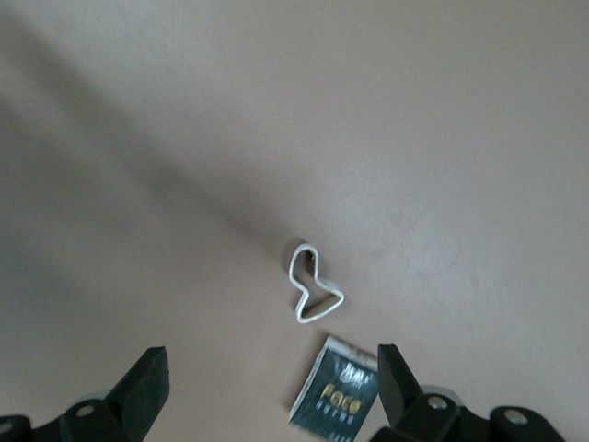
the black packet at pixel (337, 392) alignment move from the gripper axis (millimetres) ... 43 right, then 84 down
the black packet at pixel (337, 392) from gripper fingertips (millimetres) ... 137
